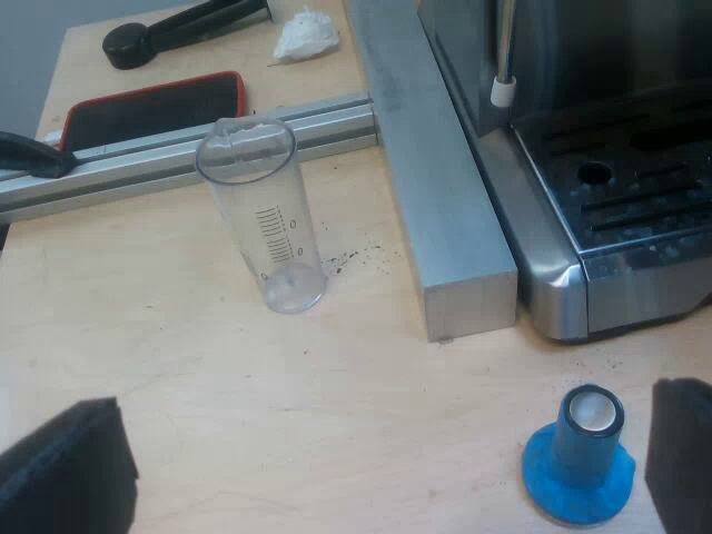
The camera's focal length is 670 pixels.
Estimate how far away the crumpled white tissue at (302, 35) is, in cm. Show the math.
Physical size ≈ 5.2 cm
Endpoints: (276, 45), (332, 24)
Size in pixels = √((332 − 276)² + (45 − 24)²) = 60 px
Distance = focal length × physical size ÷ size in pixels = 670 × 5.2 ÷ 60 = 58.1 cm
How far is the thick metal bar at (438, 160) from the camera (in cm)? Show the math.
Physical size ≈ 4.9 cm
Endpoints: (391, 173), (470, 153)
Size in pixels = √((470 − 391)² + (173 − 153)²) = 81 px
Distance = focal length × physical size ÷ size in pixels = 670 × 4.9 ÷ 81 = 40.5 cm
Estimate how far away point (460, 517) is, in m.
0.323
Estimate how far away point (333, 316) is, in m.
0.410
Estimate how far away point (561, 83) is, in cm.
39.9
